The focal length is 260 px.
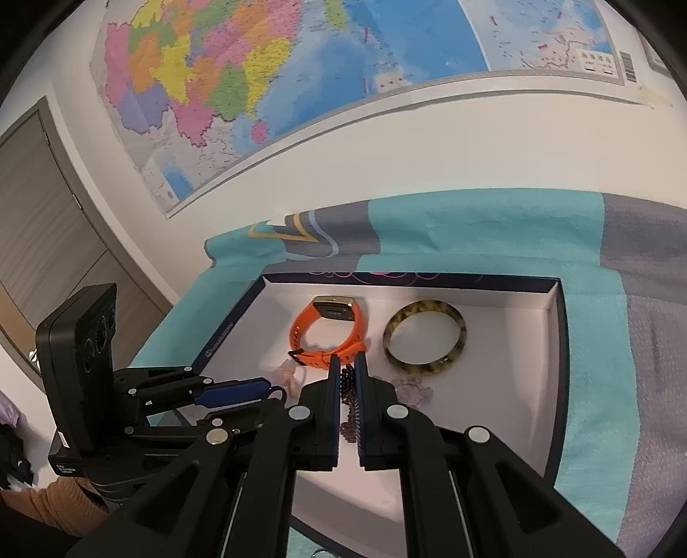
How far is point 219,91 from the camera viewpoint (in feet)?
0.797

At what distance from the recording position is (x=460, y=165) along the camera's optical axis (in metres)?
0.212

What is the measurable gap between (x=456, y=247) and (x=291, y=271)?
0.174m

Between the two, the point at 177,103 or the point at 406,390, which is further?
the point at 177,103

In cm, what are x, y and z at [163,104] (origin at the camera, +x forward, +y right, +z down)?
(28.8, -32.3, -34.3)

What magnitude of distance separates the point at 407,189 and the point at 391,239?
0.060 meters

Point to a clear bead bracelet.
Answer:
(411,391)

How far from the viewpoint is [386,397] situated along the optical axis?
0.088m

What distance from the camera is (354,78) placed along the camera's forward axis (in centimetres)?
18.7

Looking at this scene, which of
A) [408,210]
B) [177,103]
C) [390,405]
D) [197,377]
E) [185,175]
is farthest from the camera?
[185,175]

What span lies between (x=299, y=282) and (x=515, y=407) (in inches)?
8.97

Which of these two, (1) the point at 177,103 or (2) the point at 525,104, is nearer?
(2) the point at 525,104

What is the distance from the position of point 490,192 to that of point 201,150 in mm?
432

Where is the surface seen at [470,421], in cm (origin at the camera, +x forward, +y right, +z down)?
(12.8, 7.3, 7.2)

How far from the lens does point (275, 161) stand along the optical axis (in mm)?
310

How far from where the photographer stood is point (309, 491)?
0.439 ft

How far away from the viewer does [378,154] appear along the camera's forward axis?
245mm

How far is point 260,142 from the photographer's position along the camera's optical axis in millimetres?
293

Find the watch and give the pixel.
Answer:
(331, 331)
